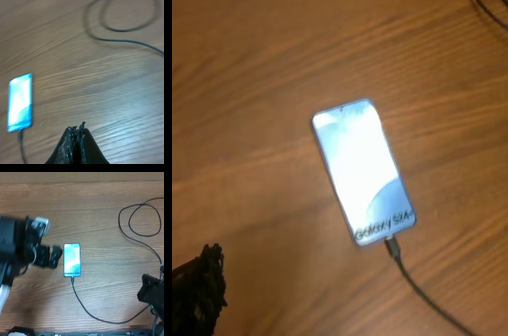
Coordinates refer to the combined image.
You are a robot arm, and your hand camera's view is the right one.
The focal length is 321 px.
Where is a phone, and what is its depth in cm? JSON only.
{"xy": [363, 173], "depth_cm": 36.3}
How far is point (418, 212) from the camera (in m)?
0.376
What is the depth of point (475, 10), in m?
0.447
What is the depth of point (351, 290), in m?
0.344
